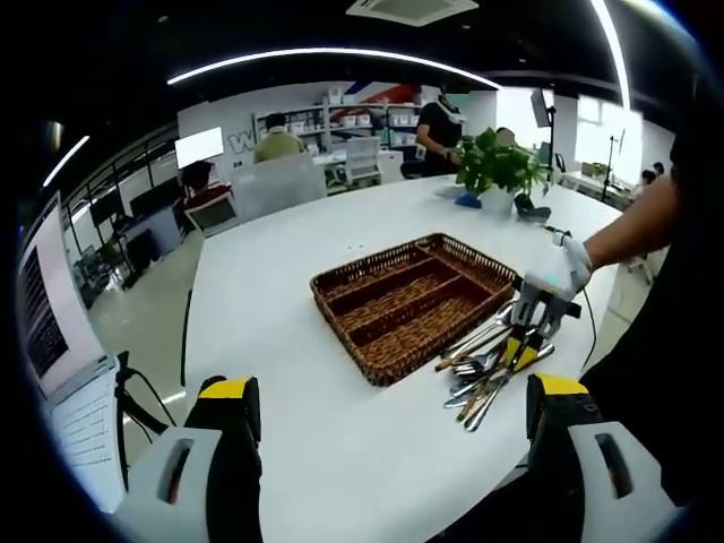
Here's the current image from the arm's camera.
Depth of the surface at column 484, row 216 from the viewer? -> 816 millimetres
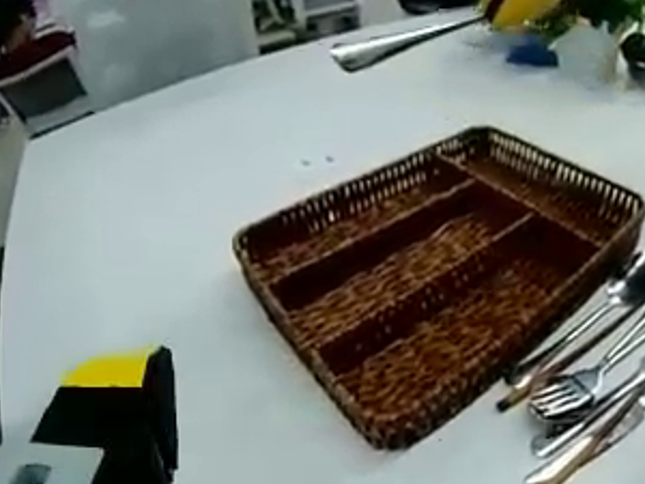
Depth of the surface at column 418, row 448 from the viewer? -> 300 millimetres
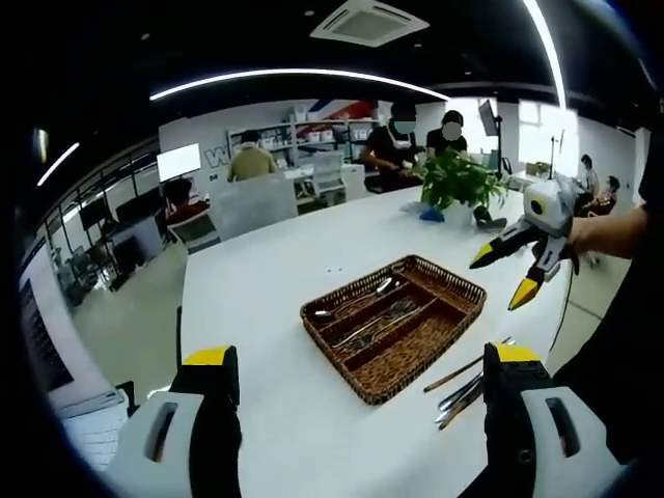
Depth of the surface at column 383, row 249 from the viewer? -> 739 millimetres
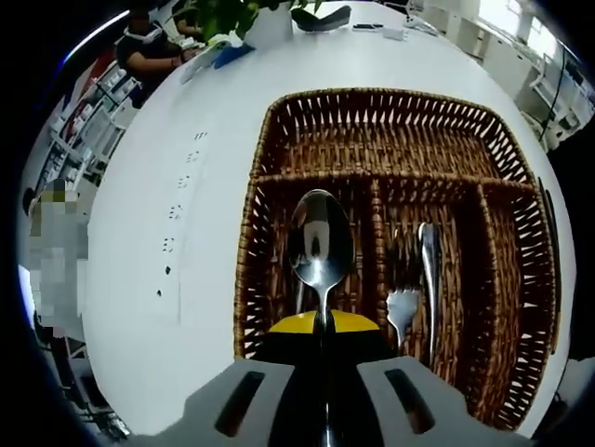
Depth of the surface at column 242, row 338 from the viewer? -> 103 millimetres
